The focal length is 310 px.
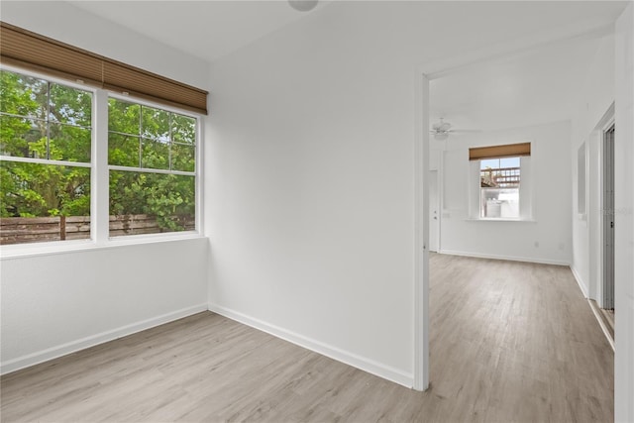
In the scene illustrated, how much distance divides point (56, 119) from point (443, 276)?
17.6ft

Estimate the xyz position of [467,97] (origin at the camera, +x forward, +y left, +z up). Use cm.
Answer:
(455, -222, 168)

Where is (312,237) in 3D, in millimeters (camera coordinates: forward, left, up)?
(2697, 39, -226)

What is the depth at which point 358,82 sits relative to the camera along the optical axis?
237 centimetres

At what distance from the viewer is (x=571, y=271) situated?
18.0ft

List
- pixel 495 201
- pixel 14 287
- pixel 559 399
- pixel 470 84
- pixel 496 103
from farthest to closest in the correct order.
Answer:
pixel 495 201 > pixel 496 103 > pixel 470 84 > pixel 14 287 > pixel 559 399

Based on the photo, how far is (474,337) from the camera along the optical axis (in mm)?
2865

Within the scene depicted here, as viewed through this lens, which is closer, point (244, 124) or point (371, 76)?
point (371, 76)

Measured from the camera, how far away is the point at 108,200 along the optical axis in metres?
2.92

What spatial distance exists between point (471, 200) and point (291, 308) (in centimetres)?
588

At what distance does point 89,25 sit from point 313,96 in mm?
2042

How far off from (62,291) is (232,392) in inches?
67.0

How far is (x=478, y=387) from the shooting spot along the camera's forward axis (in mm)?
2092

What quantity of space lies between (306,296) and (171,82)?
2622 mm

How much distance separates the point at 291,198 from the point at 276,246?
497 millimetres

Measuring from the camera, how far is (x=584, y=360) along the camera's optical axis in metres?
2.43

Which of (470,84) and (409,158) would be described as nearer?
(409,158)

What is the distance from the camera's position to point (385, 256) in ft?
7.41

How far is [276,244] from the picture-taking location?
2.97 meters

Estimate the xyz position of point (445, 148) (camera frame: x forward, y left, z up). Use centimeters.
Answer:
(745, -310, 153)

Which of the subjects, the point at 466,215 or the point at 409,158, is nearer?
the point at 409,158

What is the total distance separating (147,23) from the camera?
2.83 metres

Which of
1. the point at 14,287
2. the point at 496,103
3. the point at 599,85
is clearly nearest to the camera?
the point at 14,287
